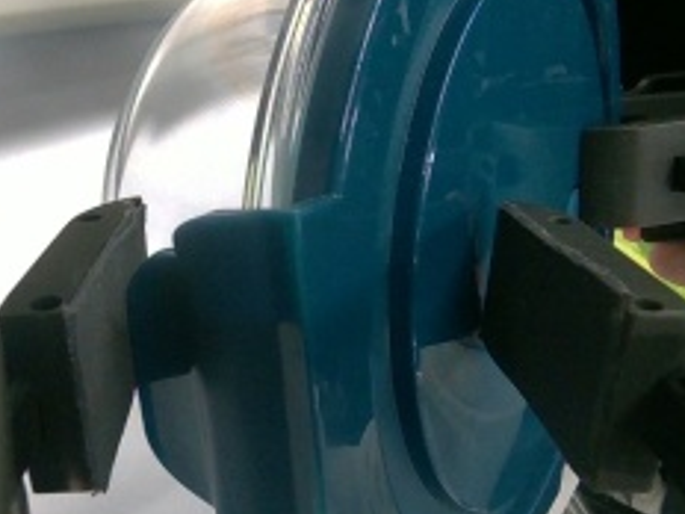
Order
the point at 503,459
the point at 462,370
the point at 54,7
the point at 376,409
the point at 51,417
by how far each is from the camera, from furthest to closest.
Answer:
the point at 54,7 → the point at 503,459 → the point at 462,370 → the point at 376,409 → the point at 51,417

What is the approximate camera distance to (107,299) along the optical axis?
83 millimetres

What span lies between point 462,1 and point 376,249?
4.6 cm

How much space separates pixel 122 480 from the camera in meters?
0.195

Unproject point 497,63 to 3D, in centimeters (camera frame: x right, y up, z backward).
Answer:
(2.8, 3.5, -12.0)

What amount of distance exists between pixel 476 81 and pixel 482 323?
4.3cm

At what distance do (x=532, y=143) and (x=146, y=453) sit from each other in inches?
5.90

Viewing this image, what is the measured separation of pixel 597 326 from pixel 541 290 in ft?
0.051

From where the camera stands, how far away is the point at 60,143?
231 millimetres

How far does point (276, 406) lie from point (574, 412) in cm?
4.0

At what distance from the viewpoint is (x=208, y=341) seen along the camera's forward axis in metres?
0.087

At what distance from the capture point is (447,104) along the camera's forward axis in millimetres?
105

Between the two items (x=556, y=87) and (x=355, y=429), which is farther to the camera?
(x=556, y=87)

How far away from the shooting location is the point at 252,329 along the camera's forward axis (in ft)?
0.274

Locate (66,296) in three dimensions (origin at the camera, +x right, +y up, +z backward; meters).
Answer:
(-0.033, -0.005, -0.073)

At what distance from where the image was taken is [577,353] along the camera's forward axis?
88 millimetres

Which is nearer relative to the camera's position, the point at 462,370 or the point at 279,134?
the point at 279,134

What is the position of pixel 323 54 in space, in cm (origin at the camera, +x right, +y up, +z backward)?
(-0.3, 2.8, -8.9)

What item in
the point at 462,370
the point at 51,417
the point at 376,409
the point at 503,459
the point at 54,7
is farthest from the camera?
the point at 54,7

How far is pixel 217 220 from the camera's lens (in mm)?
82

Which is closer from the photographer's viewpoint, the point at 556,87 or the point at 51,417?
the point at 51,417

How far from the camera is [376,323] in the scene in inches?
3.74

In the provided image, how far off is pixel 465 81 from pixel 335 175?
3.6cm
